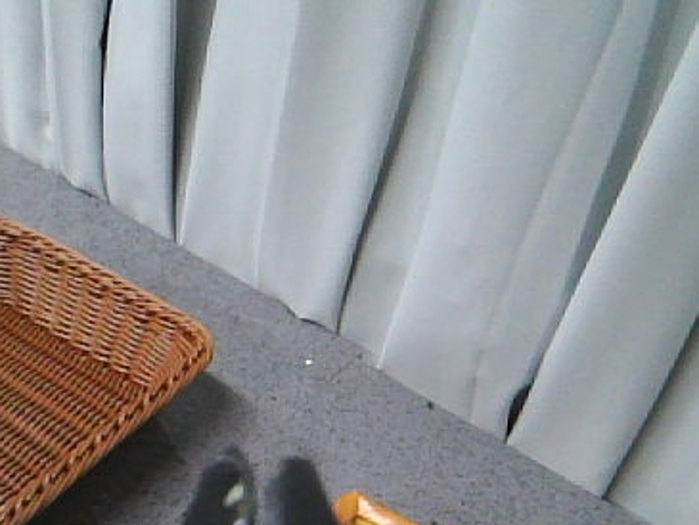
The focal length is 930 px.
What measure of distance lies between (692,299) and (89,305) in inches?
16.15

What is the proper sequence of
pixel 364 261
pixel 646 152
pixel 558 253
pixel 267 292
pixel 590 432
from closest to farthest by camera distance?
pixel 646 152 → pixel 558 253 → pixel 590 432 → pixel 364 261 → pixel 267 292

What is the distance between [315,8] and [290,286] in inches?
9.42

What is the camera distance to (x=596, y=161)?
0.593m

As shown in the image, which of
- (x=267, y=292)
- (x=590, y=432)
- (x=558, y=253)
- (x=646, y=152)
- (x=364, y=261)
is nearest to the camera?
(x=646, y=152)

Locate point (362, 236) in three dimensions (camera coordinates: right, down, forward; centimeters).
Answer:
(1.0, -2.0, 74.7)

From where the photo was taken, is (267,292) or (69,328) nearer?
(69,328)

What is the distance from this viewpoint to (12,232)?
70.1 cm

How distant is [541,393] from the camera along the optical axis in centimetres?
67.9

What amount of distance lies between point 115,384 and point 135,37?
28.1cm

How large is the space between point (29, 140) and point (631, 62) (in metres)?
0.581

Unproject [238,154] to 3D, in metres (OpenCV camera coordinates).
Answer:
(-0.089, -0.087, 0.747)

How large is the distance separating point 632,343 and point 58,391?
1.276 ft

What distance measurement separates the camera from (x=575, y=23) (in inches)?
21.84

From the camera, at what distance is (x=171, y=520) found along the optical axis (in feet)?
1.955

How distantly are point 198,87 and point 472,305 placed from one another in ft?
0.942

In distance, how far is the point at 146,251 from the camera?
0.824m

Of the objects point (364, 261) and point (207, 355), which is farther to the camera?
point (364, 261)

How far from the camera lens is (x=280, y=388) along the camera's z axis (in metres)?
0.719

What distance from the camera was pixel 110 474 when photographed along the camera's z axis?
0.613m

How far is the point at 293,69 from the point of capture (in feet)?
2.203

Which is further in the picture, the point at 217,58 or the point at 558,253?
the point at 217,58

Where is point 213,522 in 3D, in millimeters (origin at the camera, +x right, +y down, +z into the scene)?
(-14, 26, 93)
